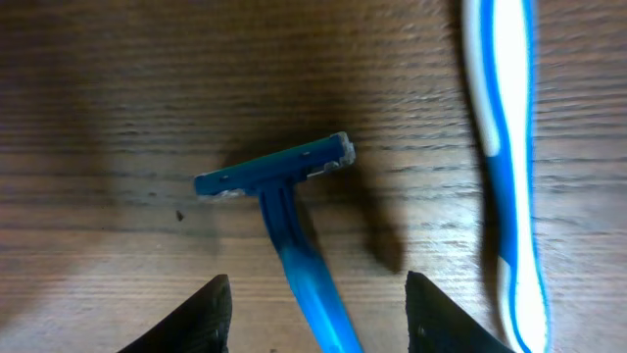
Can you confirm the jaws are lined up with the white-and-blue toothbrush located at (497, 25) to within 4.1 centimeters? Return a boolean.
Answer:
false
